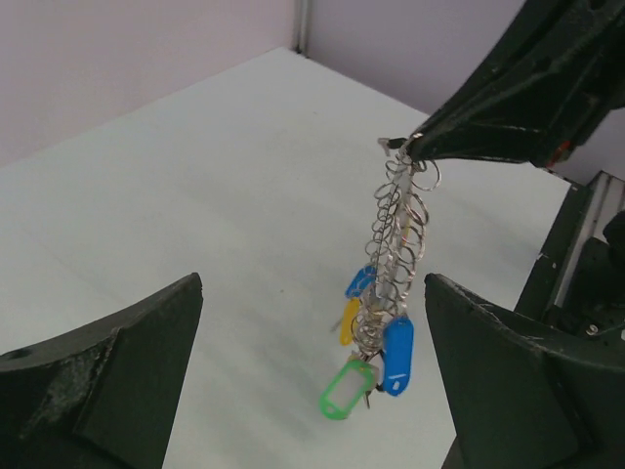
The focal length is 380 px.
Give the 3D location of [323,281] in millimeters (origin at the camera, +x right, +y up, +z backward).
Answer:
(10, -57, -497)

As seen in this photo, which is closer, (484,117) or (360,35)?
(484,117)

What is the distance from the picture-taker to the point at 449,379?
0.403 feet

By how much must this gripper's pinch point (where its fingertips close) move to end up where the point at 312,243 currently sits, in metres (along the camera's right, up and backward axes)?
(-0.004, 0.009, -0.387)

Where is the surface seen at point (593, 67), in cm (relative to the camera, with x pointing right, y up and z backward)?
(14.9, 9.1, -20.3)

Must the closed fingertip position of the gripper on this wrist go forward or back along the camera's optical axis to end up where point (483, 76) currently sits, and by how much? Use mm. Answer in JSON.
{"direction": "forward", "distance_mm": 72}

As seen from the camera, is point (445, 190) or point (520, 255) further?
point (445, 190)

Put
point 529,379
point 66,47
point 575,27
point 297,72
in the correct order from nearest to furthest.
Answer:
point 529,379 → point 575,27 → point 66,47 → point 297,72

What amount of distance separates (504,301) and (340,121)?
440 millimetres

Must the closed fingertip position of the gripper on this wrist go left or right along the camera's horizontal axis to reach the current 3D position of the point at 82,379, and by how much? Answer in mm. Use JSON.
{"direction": "left", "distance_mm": 44}

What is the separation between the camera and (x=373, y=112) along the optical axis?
0.779 m

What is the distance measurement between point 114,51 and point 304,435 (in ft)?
2.066

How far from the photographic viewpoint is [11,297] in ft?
1.416

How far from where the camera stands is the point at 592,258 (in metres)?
0.545

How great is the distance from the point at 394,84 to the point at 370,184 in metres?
0.384

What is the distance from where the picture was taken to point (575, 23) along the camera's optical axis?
0.197 m

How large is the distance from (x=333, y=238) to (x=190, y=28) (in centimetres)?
49.0

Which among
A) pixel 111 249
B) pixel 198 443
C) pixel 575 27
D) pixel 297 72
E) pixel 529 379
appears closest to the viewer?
pixel 529 379

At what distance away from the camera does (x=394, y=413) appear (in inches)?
15.63

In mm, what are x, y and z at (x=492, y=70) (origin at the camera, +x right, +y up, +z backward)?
(103, 97, -220)

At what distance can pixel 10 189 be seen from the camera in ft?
1.760

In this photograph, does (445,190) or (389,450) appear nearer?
(389,450)

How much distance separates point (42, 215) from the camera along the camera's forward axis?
513mm

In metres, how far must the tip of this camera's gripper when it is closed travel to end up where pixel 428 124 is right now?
0.141

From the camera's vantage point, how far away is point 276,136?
688 millimetres

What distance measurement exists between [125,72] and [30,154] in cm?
20.1

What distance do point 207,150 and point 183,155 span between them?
0.133 feet
